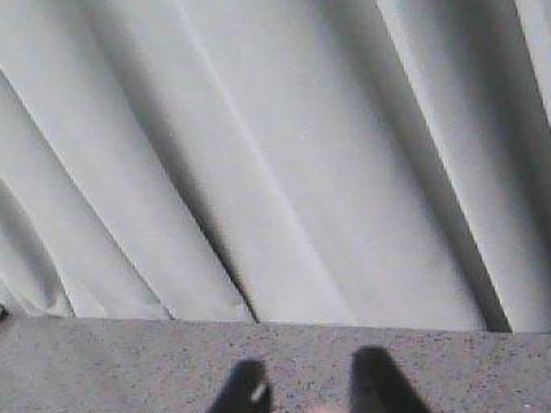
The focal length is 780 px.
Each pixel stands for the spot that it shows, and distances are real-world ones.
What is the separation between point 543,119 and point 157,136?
283 mm

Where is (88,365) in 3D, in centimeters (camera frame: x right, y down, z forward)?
(-16.3, 14.0, 70.1)

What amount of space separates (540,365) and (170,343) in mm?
331

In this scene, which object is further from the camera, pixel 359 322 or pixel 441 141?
pixel 359 322

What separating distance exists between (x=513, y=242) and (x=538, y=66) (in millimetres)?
115

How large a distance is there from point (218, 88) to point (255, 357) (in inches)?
8.22

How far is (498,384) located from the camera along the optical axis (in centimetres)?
45.1

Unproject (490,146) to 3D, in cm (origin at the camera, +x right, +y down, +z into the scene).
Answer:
(12.2, -3.4, 43.8)

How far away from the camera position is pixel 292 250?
57.3cm

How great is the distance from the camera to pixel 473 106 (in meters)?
0.43

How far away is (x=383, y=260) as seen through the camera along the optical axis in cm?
52.4

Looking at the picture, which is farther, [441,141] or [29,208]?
[29,208]

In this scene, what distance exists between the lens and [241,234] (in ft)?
1.96

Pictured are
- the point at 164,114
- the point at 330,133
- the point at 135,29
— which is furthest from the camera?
the point at 164,114

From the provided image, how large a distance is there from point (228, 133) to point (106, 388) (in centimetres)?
25.1

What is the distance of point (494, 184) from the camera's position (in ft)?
1.47

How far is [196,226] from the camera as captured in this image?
619mm

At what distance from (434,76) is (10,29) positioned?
307 mm

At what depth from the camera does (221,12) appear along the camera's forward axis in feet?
1.52

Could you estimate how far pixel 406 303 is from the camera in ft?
1.76

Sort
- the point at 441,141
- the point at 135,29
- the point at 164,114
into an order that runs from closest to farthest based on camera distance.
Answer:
the point at 441,141 → the point at 135,29 → the point at 164,114

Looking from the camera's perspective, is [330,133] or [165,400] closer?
[330,133]

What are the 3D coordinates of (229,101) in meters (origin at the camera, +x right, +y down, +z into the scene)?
(-0.030, -0.068, 0.511)
